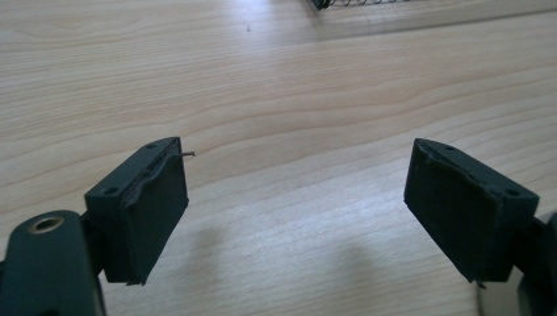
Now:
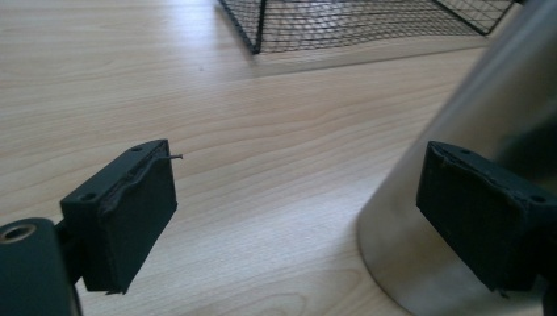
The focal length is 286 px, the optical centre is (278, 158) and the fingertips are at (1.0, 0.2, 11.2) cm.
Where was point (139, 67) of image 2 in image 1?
[172, 27]
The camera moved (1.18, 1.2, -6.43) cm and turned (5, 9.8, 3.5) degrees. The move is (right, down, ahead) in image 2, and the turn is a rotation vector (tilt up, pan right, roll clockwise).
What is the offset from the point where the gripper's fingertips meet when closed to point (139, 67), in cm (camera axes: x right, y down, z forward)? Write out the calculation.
Same point in image 1: (172, 27)
Lens distortion: small
With the camera's turn undone = (172, 27) rotated by (-5, -9.8, -3.5) degrees = (109, 55)
Parallax in x = 109 - 139 = -30 px
Pixels from centre = 109 - 278 = -169 px
Depth = (focal length · move right - pixels from centre · move ahead) / parallax = (286 · 1.18 - (-169) · (-6.43)) / (-30) = (337.48 - 1086.67) / (-30) = -749.19 / (-30) = 25.0 cm
Right of the camera = (x - centre x) · depth / focal length = (139 - 278) · 25.0 / 286 = -12.2 cm
Down from the camera = (y - centre y) · depth / focal length = (67 - 158) · 25.0 / 286 = -8.0 cm
Offset = (right, down, depth) - fingertips = (-12.2, -8.0, 25.0) - (1.0, 0.2, 11.2) = (-13.2, -8.2, 13.8) cm
Would the fingertips close on that exact spot? no
